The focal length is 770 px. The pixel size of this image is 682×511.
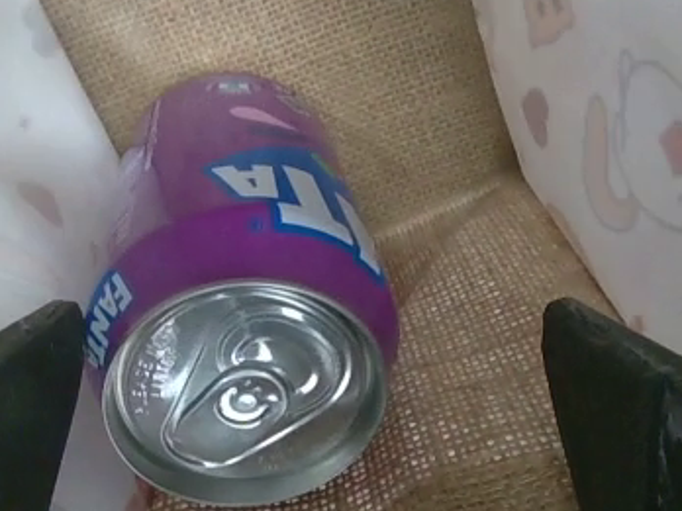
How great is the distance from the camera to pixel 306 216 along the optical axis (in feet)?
0.480

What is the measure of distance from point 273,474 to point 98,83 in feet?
0.433

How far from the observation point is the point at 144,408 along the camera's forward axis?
5.60 inches

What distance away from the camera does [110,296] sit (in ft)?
0.461

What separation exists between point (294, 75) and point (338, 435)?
0.400 feet

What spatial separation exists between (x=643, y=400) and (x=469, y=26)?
0.158 meters

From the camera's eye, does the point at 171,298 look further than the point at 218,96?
No

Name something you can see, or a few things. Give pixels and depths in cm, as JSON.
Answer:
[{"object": "can", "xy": [247, 339], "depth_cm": 13.9}]

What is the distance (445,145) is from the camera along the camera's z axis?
25.4 centimetres

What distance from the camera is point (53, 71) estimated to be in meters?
0.214

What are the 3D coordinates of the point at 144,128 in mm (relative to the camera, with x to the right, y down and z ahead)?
(-55, -36, 213)

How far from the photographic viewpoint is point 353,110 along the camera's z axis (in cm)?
24.2

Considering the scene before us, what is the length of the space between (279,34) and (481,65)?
0.065m

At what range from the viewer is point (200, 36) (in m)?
0.222

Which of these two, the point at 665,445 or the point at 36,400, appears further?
the point at 36,400

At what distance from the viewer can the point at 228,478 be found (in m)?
0.152

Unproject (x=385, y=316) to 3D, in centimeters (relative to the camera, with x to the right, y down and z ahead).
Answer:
(0.8, 1.2, 14.9)

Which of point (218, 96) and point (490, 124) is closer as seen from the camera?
point (218, 96)
